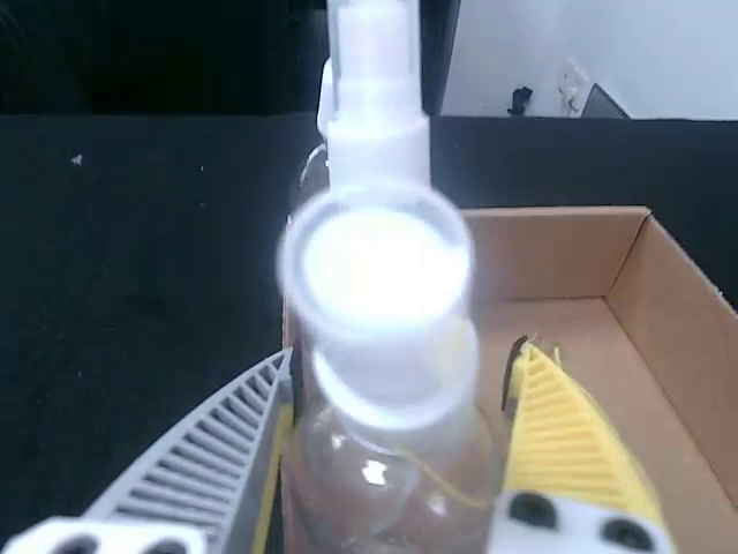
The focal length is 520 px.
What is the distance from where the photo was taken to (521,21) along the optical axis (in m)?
1.430

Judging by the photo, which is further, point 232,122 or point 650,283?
point 232,122

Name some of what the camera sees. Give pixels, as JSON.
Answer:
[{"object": "capped bottle", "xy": [382, 382]}]

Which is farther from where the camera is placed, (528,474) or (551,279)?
(551,279)

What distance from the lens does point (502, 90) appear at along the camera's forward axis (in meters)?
1.561

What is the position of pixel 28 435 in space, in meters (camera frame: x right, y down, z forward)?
(-0.127, 0.064, 0.204)

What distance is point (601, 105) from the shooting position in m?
1.176

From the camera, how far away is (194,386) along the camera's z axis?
223 mm

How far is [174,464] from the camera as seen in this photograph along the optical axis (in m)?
0.086

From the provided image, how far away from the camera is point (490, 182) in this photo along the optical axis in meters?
0.346

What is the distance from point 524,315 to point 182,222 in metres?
0.194

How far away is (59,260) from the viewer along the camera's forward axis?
0.901 ft

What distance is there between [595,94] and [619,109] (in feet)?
0.370

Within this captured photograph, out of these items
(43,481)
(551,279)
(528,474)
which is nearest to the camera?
(528,474)

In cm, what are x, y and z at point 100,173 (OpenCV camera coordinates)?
(-16.0, -6.1, 33.1)

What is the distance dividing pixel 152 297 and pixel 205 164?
0.393 ft

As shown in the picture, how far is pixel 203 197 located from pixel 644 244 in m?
0.238

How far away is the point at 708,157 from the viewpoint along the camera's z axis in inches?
15.08
